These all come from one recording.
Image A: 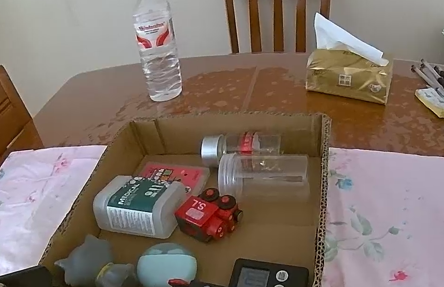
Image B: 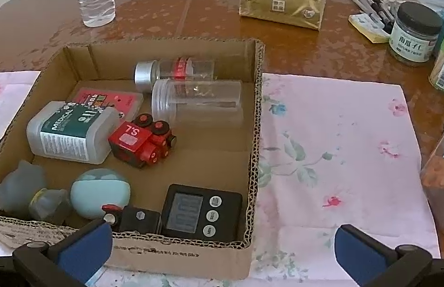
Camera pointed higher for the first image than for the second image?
Yes.
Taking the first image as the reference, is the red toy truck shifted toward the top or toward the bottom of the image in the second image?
Toward the top.
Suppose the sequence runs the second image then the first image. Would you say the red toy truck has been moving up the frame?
No.
